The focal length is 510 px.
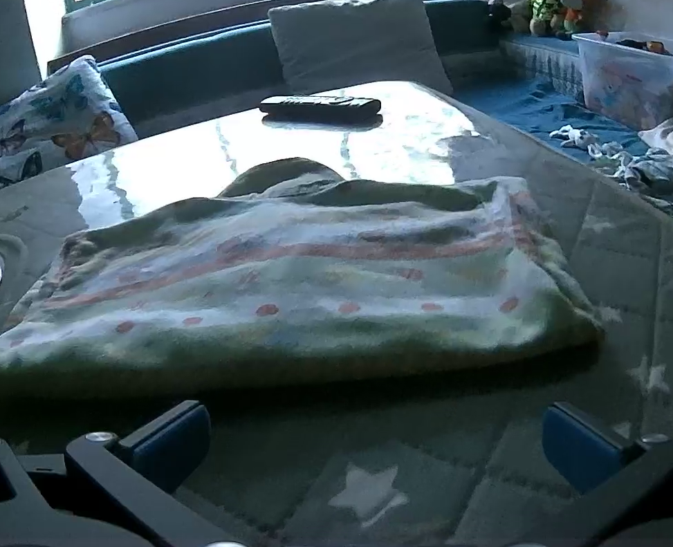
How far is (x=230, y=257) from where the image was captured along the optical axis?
26.7cm

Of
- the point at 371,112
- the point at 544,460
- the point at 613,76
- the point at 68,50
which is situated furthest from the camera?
the point at 68,50

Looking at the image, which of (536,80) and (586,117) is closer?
(586,117)

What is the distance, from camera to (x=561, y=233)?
0.29m

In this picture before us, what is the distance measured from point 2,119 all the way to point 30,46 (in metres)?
0.41

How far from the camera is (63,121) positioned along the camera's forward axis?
5.125ft

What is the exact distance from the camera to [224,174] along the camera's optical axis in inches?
18.21

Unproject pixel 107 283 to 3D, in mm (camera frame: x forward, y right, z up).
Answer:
(283, -136, -5)

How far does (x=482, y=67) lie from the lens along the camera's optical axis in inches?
76.18

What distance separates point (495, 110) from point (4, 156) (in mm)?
1686

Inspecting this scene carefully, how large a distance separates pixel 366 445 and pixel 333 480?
0.062ft

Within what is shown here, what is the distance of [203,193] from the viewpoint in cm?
42.9

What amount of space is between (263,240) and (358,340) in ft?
0.31

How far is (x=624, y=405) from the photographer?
0.17 metres

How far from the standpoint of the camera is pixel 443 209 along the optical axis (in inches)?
11.76

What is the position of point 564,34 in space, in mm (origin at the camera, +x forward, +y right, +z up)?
(1608, 825, 889)

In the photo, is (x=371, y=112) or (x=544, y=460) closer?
(x=544, y=460)

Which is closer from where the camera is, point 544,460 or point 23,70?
point 544,460

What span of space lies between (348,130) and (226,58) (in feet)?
4.99

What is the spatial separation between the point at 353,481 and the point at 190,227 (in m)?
0.20

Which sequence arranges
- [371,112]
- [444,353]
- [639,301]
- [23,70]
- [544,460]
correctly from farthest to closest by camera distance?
1. [23,70]
2. [371,112]
3. [639,301]
4. [444,353]
5. [544,460]

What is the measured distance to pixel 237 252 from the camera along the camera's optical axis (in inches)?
10.55

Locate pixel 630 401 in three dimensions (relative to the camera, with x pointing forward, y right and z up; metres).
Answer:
(0.174, 0.115, -0.051)
